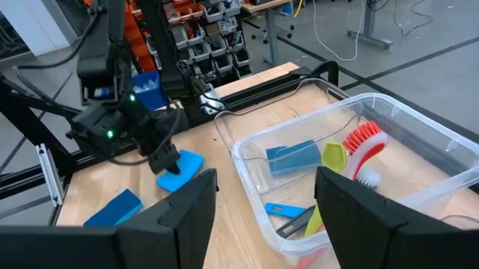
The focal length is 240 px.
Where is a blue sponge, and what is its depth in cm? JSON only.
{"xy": [170, 181], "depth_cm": 51.6}
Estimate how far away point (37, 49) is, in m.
4.84
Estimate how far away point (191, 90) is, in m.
0.62
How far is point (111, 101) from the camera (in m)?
0.38
